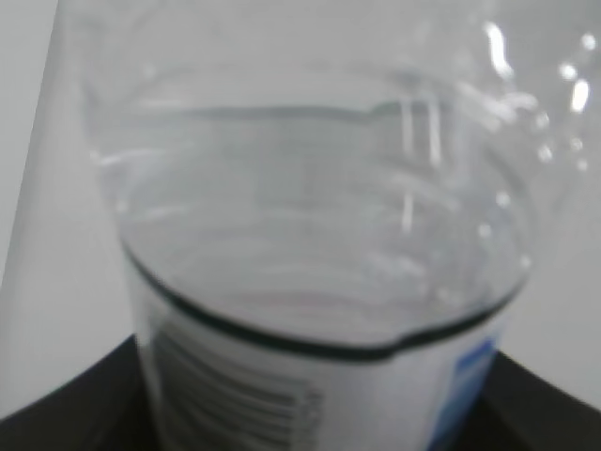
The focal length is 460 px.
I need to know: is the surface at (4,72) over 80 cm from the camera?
No
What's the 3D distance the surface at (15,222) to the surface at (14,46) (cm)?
Approximately 16.3 cm.
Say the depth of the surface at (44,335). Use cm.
Around 30.7 cm.
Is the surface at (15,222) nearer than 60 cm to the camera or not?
Yes
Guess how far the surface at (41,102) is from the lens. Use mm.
Approximately 374 mm.
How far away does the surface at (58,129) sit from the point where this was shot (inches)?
Its depth is about 14.2 in.
